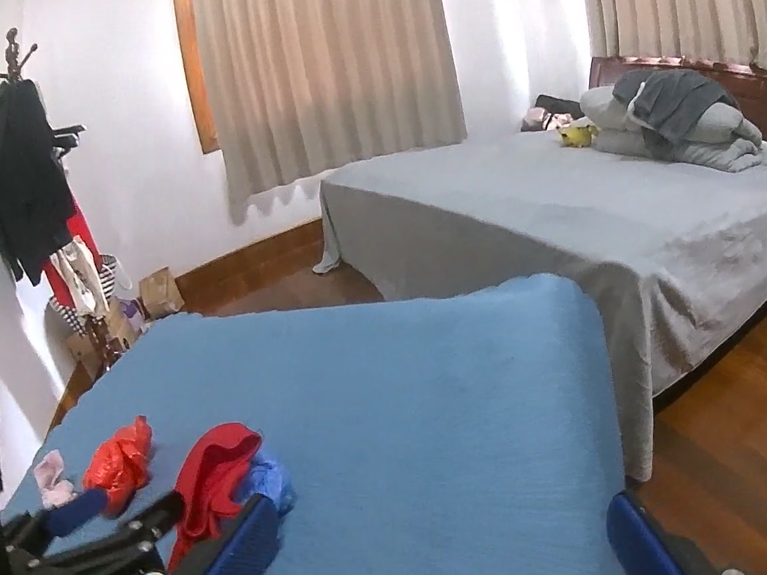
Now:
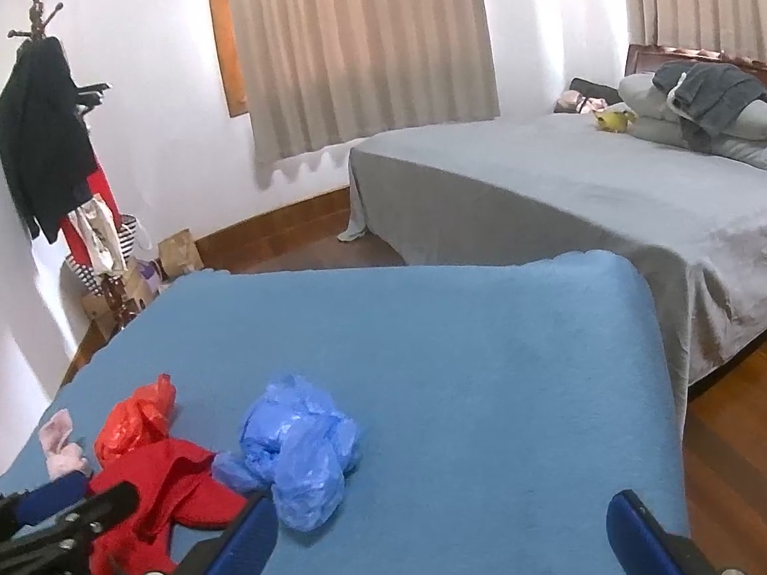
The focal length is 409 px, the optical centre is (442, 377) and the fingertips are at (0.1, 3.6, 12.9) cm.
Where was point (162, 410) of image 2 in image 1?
[140, 448]
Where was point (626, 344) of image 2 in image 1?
[553, 369]
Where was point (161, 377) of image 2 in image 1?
[138, 419]
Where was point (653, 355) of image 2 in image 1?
[586, 376]
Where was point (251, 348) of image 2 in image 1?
[215, 394]
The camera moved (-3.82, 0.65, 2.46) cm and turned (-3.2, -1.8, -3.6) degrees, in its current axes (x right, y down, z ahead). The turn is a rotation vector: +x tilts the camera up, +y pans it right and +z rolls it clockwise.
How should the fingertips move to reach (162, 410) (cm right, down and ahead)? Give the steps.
In image 1: (140, 448)
Lens distortion: too large to triangulate
Depth by eye ≈ 23.7 cm
Right of the camera ≈ -19.6 cm
Down from the camera ≈ 2.3 cm
From the fingertips = (right, down, depth) − fingertips = (-19.6, 2.3, 23.7) − (0.1, 3.6, 12.9) = (-19.7, -1.3, 10.8) cm
Between the fingers? no
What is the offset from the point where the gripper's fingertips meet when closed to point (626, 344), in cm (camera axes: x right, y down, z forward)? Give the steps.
In image 1: (553, 369)
Lens distortion: too large to triangulate
Depth by eye ≈ 27.4 cm
Right of the camera ≈ 13.3 cm
Down from the camera ≈ -2.4 cm
From the fingertips = (right, down, depth) − fingertips = (13.3, -2.4, 27.4) − (0.1, 3.6, 12.9) = (13.2, -6.0, 14.5) cm
Between the fingers? no
